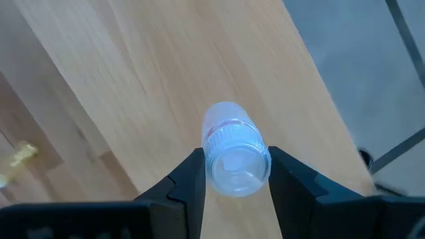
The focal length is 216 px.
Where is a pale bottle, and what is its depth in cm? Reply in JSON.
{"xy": [228, 149], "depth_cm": 9.3}
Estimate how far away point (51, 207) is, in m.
0.035
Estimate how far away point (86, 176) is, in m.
0.307
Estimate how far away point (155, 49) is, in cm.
17.4
